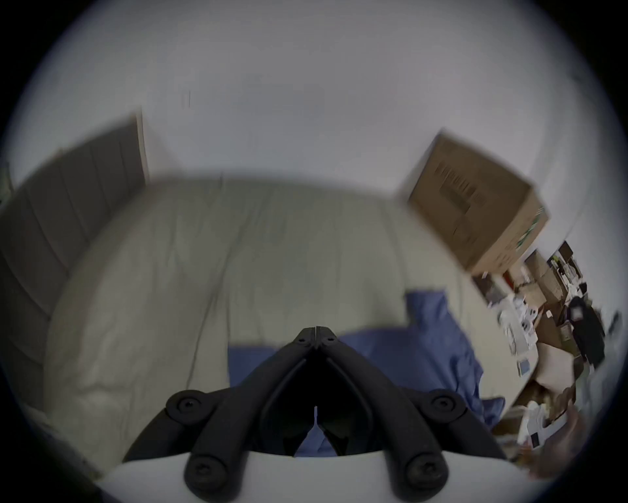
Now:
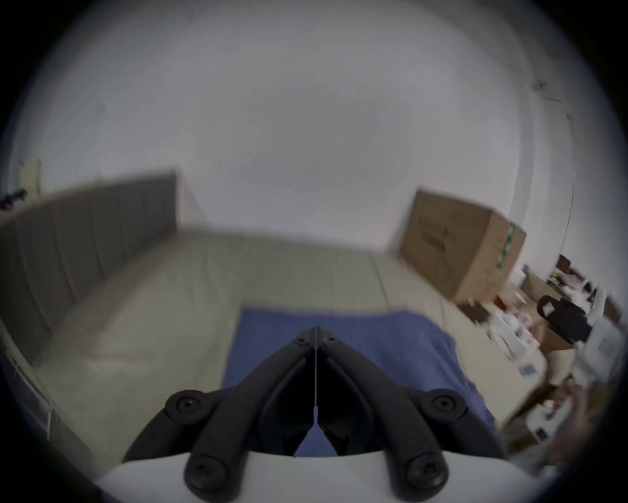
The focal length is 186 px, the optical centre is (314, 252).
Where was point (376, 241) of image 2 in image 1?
[386, 184]
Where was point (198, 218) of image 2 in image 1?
[169, 164]
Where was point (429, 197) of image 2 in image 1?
[454, 145]
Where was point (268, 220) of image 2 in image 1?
[253, 156]
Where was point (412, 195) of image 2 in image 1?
[433, 138]
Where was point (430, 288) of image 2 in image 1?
[445, 253]
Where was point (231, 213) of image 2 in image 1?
[207, 152]
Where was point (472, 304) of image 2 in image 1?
[484, 275]
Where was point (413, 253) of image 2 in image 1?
[427, 205]
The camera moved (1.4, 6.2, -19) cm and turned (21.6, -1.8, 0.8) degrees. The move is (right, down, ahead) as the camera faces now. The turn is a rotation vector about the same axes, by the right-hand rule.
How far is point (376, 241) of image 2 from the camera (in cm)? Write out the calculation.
In image 1: (386, 184)
Lens distortion: too large to triangulate
Depth ~ 120.1 cm
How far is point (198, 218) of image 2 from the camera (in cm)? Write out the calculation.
In image 1: (169, 164)
Lens distortion: too large to triangulate
Depth ~ 100.0 cm
